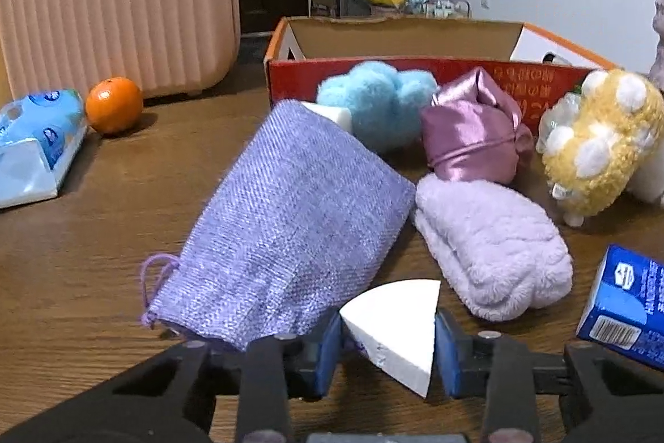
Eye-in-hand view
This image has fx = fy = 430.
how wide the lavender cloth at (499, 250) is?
Approximately 5.6 cm
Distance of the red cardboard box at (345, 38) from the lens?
Approximately 49.9 cm
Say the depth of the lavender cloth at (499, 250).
Approximately 17.1 cm
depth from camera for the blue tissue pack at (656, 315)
Approximately 15.7 cm
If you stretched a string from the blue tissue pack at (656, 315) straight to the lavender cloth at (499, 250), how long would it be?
Approximately 8.0 cm
